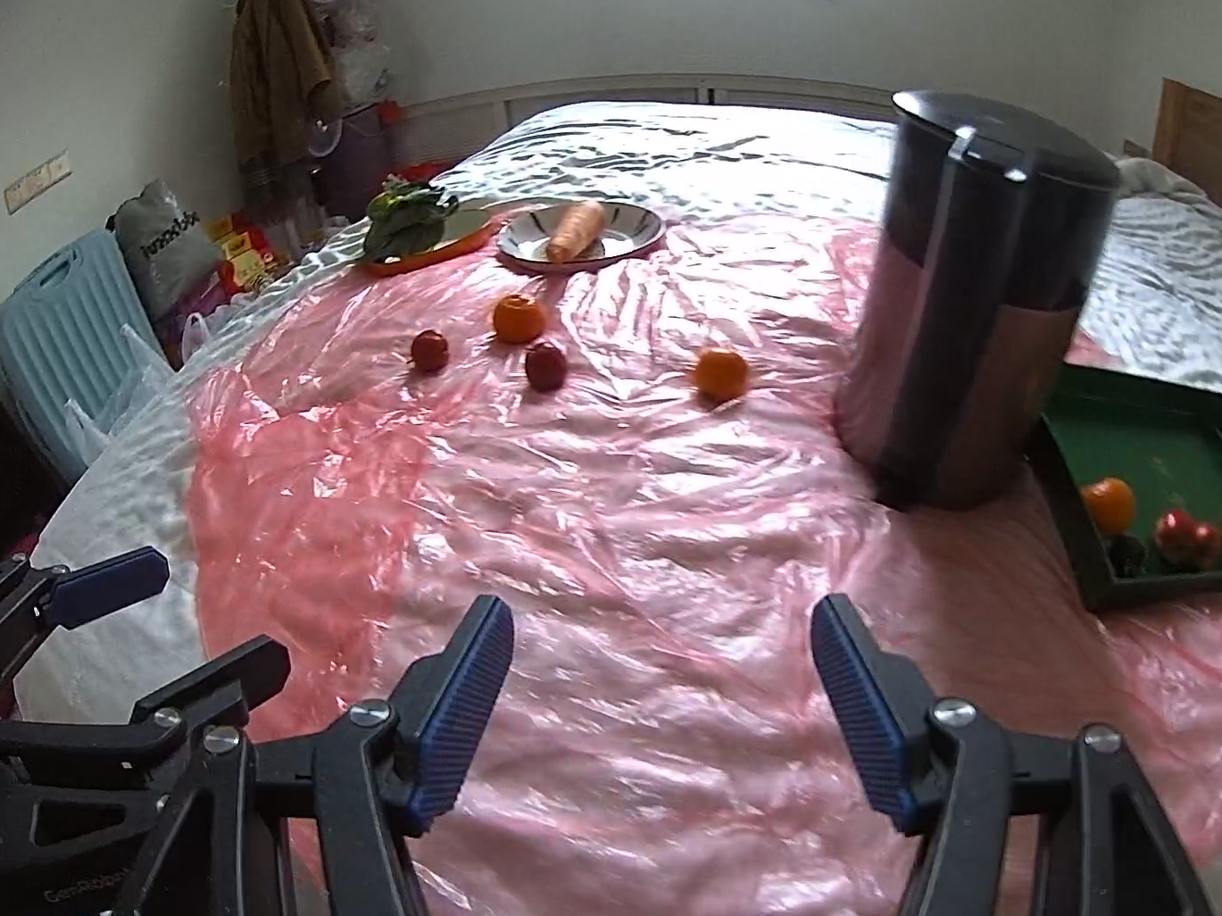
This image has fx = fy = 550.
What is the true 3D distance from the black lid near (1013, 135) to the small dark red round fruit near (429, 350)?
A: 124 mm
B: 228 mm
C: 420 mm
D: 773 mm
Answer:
C
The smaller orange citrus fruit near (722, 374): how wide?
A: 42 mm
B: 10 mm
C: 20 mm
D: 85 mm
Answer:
A
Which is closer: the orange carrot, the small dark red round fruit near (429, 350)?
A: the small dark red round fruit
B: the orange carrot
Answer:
A
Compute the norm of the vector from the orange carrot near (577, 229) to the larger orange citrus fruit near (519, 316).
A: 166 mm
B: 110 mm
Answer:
A
